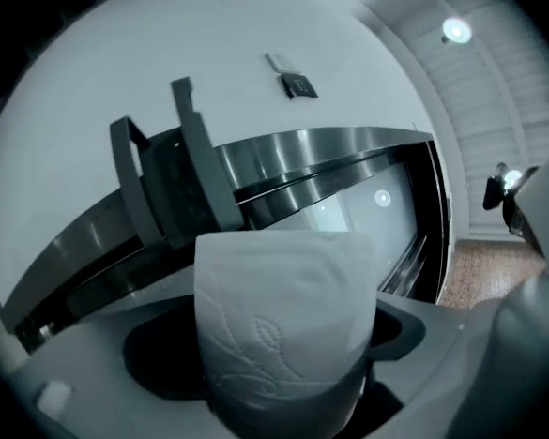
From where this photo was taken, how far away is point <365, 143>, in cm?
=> Around 31.6 centimetres.
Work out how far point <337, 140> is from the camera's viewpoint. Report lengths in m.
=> Around 0.277 metres.
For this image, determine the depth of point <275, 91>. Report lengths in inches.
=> Around 11.1 inches.
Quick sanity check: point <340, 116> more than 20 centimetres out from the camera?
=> Yes.
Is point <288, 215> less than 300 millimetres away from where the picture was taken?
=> No.
